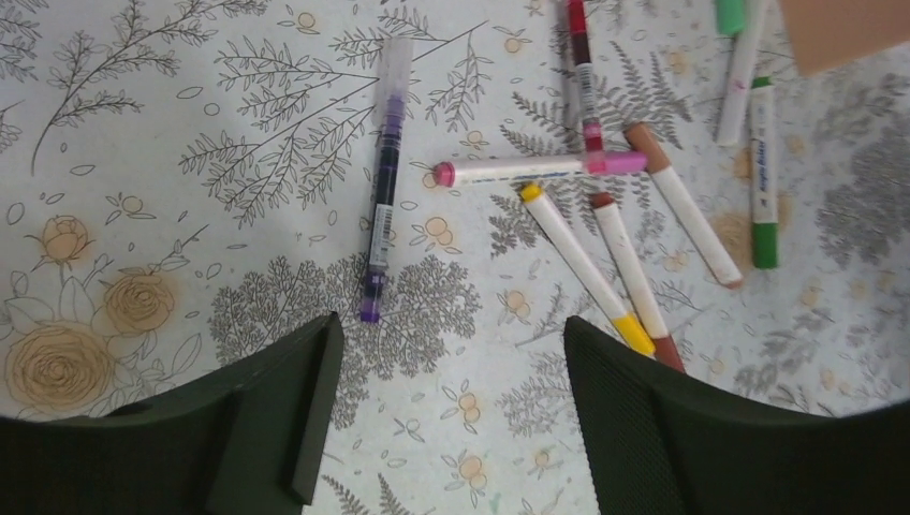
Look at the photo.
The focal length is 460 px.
### Suppose a robot must pull the red pen near (x=592, y=160), not push it, so it lines up with the image centre. Which side of the red pen near (x=592, y=160) should the gripper hold, right or left?
left

### If this image were shown on a transparent display and viewed from its front, is the purple pen near (x=399, y=45) to the left or right of the red pen near (x=592, y=160)?
left

